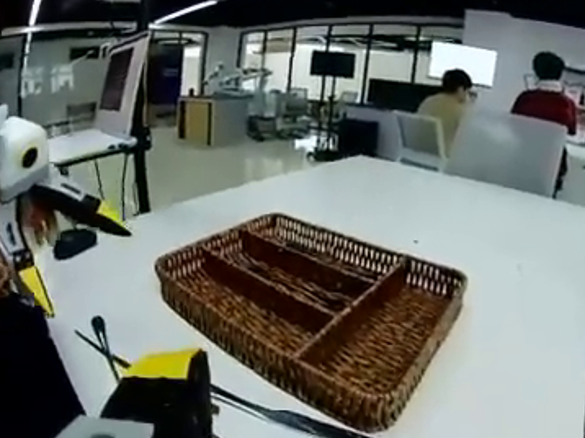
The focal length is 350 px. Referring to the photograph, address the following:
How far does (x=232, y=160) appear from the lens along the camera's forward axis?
4.201 metres

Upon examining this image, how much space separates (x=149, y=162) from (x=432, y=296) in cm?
432.4

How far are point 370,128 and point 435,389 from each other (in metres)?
4.045

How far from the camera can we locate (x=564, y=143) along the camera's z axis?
2.864 ft

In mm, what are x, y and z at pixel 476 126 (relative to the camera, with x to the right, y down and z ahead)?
(679, -355, 1134)

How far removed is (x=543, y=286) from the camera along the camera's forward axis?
447 millimetres

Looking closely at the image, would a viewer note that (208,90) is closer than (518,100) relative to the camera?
No

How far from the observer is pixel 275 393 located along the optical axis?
0.315m

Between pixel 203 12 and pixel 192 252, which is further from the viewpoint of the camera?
pixel 203 12

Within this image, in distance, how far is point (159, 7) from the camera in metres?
4.892

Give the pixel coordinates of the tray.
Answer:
[317,294]

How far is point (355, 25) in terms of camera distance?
4628mm

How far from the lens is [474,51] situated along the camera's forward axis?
227.4 centimetres

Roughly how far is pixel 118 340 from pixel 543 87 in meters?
2.276

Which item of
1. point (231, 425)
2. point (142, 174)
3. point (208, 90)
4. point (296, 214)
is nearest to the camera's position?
point (231, 425)

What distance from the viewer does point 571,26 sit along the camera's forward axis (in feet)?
8.988

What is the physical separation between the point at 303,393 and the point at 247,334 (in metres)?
0.077

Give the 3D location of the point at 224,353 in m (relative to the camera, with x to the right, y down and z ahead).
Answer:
(-0.084, 0.150, 0.368)
